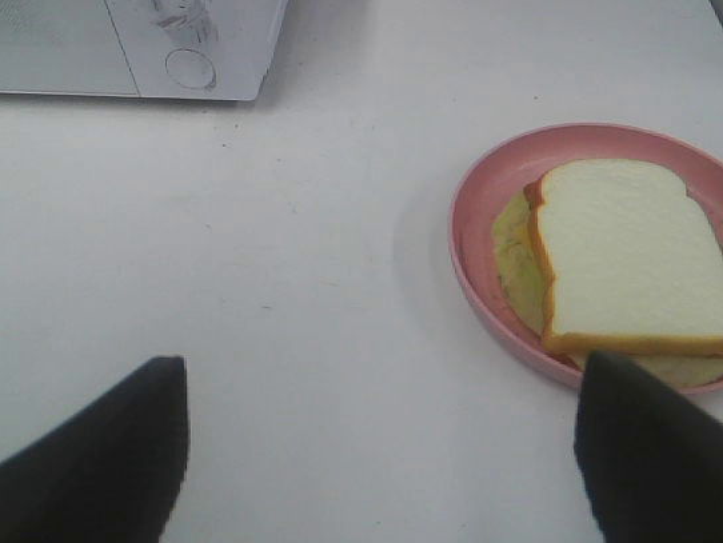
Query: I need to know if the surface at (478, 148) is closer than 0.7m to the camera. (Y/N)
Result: Y
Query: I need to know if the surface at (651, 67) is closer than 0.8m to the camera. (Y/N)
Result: Y
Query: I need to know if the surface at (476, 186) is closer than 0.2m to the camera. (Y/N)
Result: N
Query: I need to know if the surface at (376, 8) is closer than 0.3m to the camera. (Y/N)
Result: N
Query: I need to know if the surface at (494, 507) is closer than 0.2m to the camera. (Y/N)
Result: N
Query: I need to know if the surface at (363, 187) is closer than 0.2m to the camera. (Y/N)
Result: N
